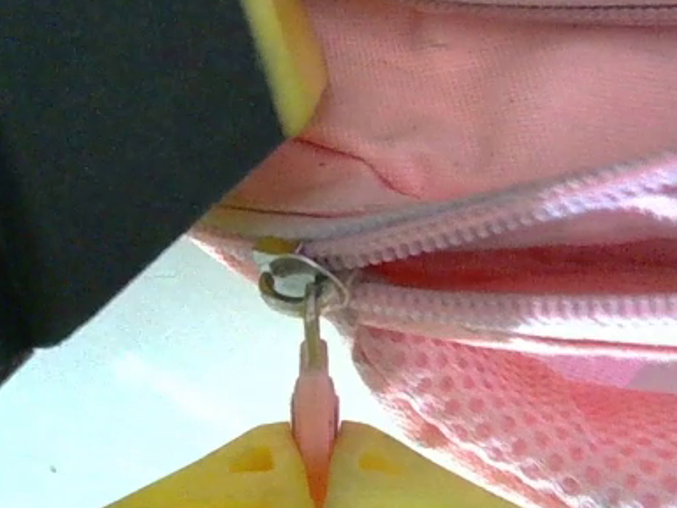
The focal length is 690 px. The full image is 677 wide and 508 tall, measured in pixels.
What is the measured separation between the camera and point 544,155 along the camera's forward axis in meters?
0.112

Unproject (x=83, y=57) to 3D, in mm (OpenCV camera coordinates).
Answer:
(-26, -20, 67)

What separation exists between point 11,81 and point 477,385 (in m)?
0.091

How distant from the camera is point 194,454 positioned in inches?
6.76

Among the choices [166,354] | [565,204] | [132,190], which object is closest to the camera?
[132,190]

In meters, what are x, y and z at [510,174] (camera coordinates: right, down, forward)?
(0.028, -0.013, 0.113)

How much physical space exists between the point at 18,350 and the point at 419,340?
7.4 centimetres

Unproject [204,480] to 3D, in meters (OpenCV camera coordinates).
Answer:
(-0.015, 0.025, 0.077)

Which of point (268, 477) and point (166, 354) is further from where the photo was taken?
point (166, 354)

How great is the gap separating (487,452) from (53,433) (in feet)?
0.381

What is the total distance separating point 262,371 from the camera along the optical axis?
0.167 meters

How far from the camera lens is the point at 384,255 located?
0.367 ft

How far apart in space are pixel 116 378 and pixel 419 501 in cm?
12.0

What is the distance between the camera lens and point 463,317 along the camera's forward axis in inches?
4.39

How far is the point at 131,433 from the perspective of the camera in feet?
0.572

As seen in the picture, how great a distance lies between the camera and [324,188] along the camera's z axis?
0.383 ft

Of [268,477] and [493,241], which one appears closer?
[268,477]

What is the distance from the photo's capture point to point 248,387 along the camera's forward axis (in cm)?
16.8

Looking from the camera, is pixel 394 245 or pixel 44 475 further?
pixel 44 475

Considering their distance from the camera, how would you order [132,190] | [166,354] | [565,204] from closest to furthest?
[132,190], [565,204], [166,354]

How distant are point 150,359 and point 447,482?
0.367 feet

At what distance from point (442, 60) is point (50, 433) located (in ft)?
0.449

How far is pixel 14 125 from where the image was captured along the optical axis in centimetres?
6.1
